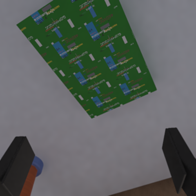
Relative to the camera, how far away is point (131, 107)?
1.204ft

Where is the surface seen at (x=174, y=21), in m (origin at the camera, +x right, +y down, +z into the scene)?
(0.122, -0.122, 0.265)

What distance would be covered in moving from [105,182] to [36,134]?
0.282 metres

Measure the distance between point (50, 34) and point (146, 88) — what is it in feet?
0.586

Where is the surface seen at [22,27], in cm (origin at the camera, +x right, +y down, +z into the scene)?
(-10.4, -9.7, 24.6)

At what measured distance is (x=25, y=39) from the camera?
0.930ft

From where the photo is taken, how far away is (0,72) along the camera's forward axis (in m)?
0.317

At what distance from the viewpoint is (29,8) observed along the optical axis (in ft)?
0.843

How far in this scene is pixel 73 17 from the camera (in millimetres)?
237

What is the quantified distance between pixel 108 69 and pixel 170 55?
0.383 feet

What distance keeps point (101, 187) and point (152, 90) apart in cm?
40.5

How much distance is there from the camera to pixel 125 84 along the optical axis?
0.985 ft

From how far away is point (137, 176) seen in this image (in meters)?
0.529

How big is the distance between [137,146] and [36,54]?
12.71 inches

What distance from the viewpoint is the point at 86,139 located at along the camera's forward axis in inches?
16.74

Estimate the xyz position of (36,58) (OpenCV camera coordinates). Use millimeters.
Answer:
(-105, -67, 302)

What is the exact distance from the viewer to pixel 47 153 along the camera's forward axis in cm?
45.4
